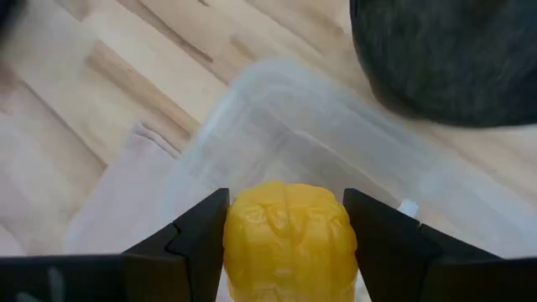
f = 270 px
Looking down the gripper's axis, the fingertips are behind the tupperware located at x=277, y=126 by 13 cm.
